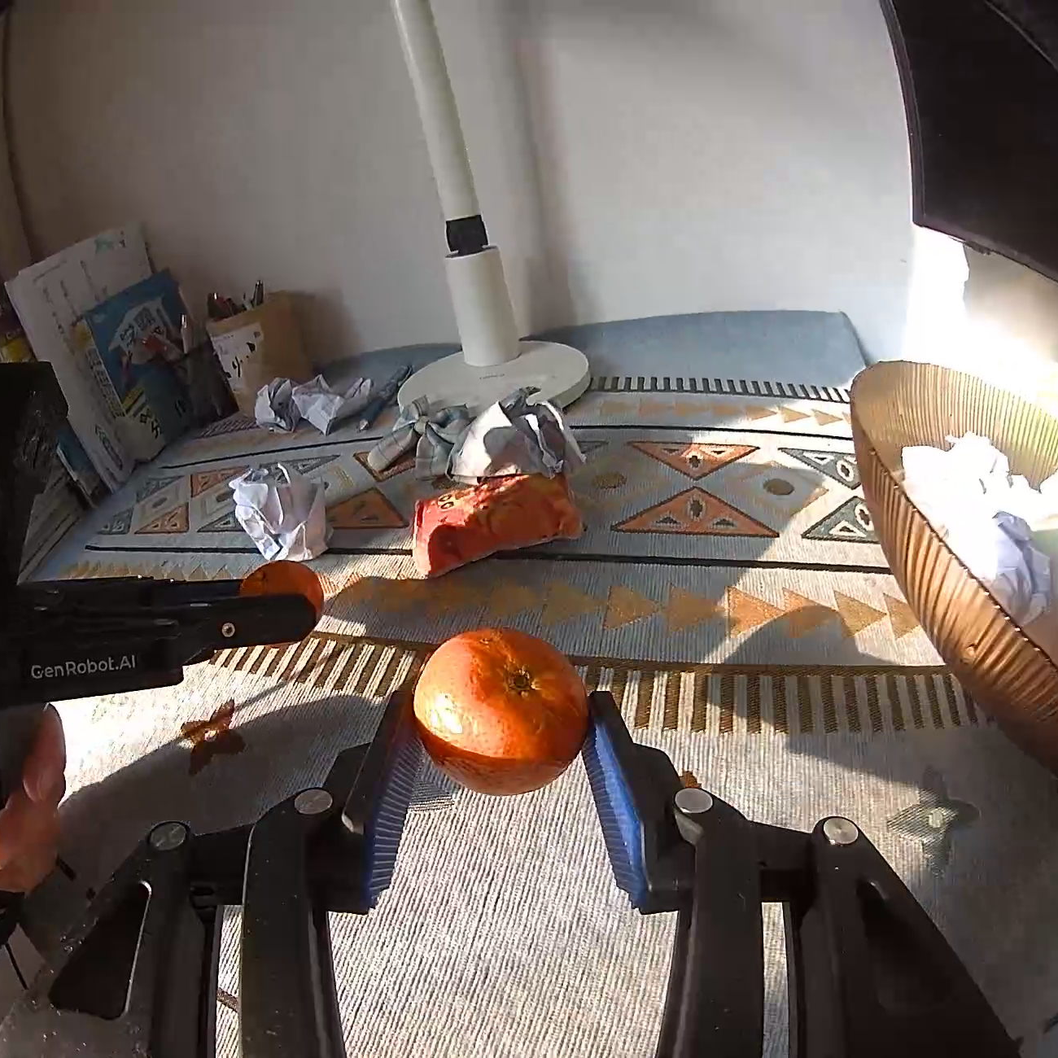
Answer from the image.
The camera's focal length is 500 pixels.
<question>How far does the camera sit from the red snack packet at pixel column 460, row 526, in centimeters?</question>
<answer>Approximately 24.1 centimeters.</answer>
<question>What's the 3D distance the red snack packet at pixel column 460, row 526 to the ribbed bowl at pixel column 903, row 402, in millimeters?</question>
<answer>Estimated: 253 millimeters.</answer>
